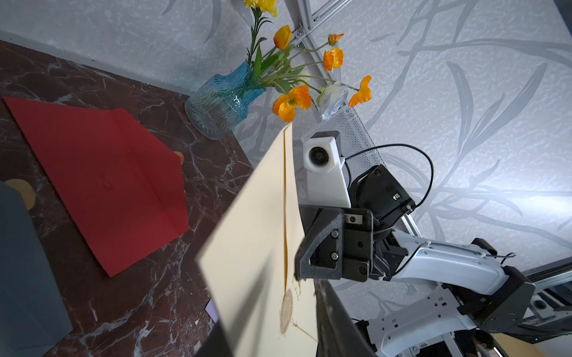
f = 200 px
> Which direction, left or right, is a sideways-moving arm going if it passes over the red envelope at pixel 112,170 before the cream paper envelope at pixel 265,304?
Right.
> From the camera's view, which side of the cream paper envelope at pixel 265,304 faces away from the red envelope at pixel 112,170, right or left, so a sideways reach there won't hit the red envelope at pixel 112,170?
Right.
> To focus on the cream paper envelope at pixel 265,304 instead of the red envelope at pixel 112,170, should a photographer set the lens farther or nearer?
Nearer.
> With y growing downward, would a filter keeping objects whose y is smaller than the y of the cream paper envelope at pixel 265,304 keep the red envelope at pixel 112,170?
Yes.
